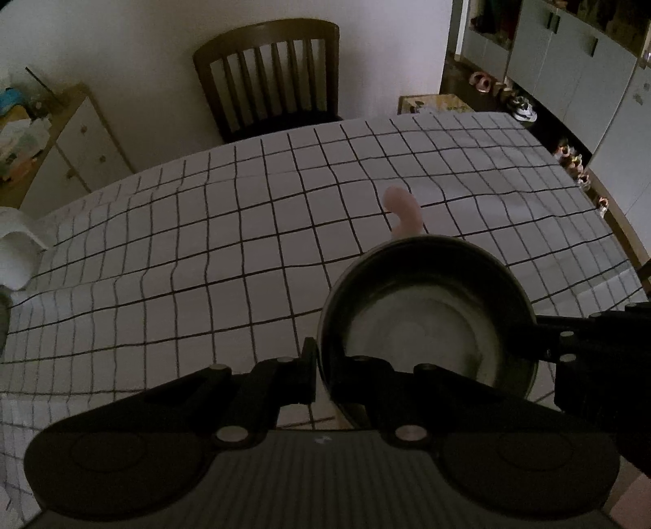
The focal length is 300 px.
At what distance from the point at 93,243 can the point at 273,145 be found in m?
0.283

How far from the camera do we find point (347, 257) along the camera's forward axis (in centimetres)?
29.3

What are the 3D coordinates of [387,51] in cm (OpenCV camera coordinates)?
(23.5, -77.9, 85.5)

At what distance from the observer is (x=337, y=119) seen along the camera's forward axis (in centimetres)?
95.1

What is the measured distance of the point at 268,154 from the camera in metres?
0.378

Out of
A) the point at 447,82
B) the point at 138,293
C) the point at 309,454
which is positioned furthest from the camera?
the point at 447,82

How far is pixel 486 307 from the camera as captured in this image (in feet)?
0.559

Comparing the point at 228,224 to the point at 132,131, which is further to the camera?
the point at 132,131

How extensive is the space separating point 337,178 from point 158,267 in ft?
0.749

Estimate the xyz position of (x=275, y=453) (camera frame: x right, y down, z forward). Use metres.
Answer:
(-0.009, 0.037, 0.053)

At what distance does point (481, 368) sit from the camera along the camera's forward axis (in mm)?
164

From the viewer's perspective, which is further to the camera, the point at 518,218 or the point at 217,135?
the point at 217,135

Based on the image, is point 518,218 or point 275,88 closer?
point 518,218

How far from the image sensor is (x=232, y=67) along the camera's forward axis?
30.80 inches

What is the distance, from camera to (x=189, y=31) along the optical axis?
25.15 inches

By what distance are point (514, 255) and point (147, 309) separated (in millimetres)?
394

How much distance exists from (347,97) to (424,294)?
105.7 centimetres

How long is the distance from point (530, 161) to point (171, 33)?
38.64 inches

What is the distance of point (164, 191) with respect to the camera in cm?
35.2

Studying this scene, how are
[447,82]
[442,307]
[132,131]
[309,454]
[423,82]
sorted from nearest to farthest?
1. [309,454]
2. [442,307]
3. [132,131]
4. [423,82]
5. [447,82]

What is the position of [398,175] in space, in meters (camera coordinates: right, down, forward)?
(0.092, -0.114, 0.345)

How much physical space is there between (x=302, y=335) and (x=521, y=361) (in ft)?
0.574

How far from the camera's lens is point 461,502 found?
0.036 metres
